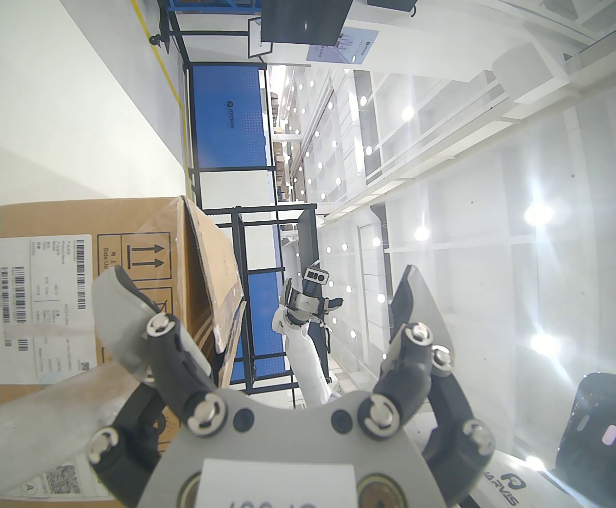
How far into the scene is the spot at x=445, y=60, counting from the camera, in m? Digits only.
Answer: 3.196
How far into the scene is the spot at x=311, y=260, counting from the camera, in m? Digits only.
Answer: 1.036
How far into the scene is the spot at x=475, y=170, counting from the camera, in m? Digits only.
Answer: 4.052
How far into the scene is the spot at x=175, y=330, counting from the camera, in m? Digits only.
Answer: 0.077
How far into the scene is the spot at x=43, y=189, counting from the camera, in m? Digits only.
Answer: 0.211
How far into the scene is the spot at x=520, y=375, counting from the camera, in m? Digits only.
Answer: 3.322
